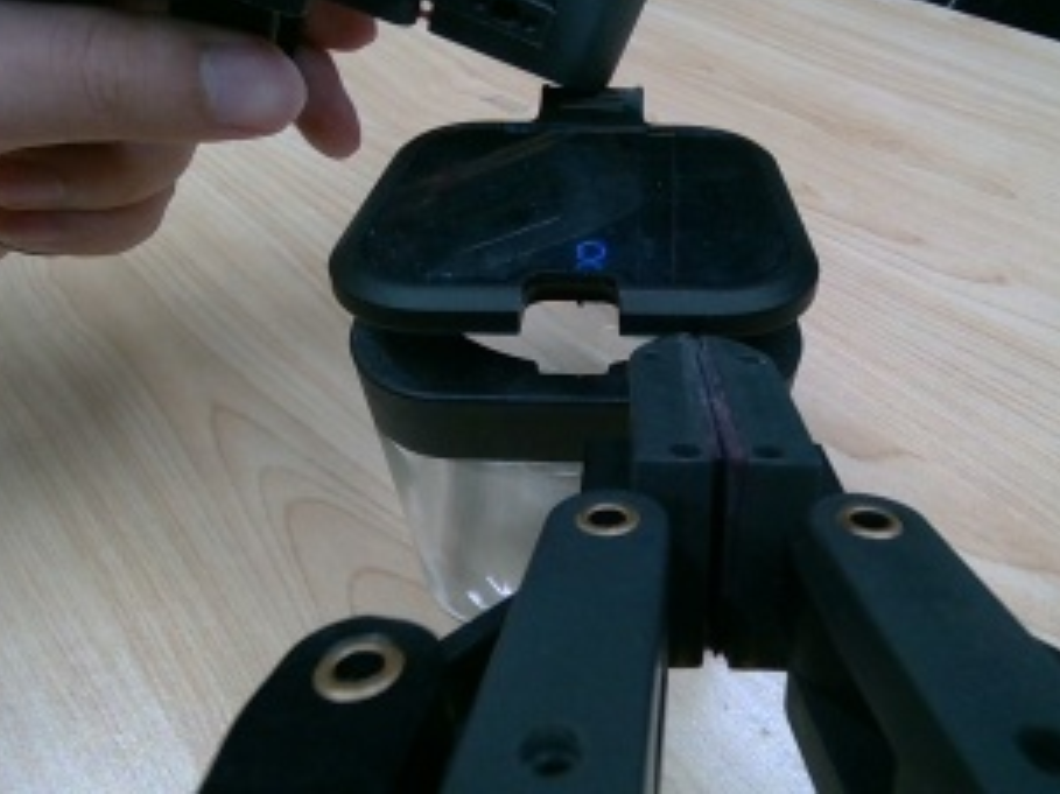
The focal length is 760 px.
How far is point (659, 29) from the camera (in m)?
0.424
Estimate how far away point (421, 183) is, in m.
0.131
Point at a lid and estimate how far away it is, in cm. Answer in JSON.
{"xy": [578, 208], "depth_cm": 13.6}
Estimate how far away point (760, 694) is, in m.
0.164
